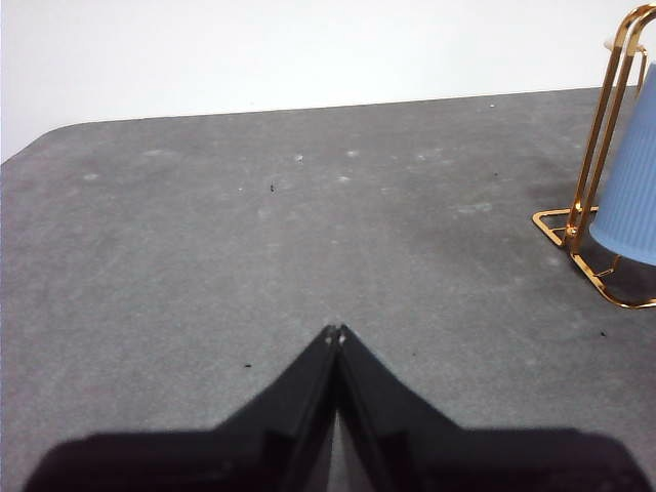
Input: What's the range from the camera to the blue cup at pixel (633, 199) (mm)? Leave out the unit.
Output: 279
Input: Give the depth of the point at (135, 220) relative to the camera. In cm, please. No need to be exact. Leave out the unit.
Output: 45
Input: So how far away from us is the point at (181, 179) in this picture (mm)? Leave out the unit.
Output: 518
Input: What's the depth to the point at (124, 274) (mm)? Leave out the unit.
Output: 373
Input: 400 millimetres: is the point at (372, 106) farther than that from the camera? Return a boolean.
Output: True
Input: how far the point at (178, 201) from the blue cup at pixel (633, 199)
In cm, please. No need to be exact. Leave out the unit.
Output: 39
